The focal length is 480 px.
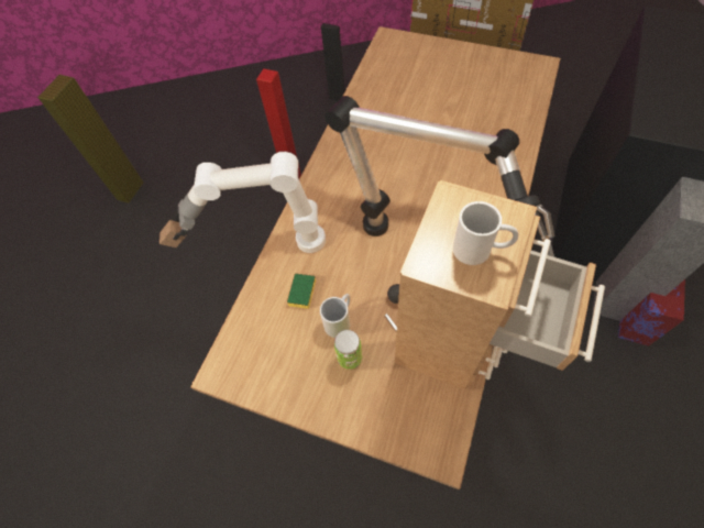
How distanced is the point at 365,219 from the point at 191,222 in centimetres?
51.1

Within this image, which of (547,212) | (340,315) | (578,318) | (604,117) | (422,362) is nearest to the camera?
(578,318)

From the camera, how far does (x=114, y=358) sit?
2.33 m

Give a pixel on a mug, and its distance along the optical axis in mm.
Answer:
(482, 223), 866 mm

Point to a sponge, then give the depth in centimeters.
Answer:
(301, 290), 139.3 centimeters

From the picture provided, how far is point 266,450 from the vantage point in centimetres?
208.2

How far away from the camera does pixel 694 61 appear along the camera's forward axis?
1801 millimetres

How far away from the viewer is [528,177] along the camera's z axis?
62.44 inches

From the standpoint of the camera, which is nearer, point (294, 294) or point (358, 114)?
point (358, 114)

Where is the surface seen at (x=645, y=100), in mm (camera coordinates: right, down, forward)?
(1038, -579, 1715)

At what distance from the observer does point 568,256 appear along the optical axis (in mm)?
2308

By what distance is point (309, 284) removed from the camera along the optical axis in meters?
1.40

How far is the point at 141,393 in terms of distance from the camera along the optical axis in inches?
88.10

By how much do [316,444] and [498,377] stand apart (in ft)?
2.83

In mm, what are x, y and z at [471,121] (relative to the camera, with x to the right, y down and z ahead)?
(425, -507, 1724)

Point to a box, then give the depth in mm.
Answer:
(171, 234), 1404 mm

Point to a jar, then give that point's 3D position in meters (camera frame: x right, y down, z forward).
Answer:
[348,349], at (-0.009, 0.210, 1.195)

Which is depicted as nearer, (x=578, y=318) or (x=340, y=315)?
(x=578, y=318)

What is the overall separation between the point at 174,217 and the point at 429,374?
6.485 ft

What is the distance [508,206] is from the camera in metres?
0.93

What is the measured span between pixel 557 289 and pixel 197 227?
211.2cm
